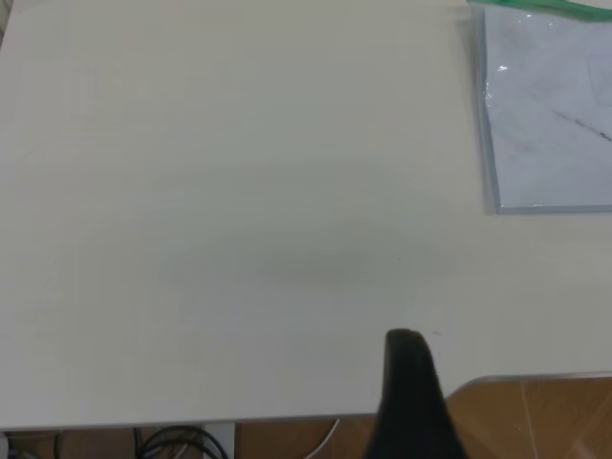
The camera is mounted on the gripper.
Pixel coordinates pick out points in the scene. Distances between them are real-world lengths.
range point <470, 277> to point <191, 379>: 0.242 m
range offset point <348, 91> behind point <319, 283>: 0.091 m
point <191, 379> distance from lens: 0.453 m
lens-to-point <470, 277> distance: 0.494 m
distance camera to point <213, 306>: 0.480 m
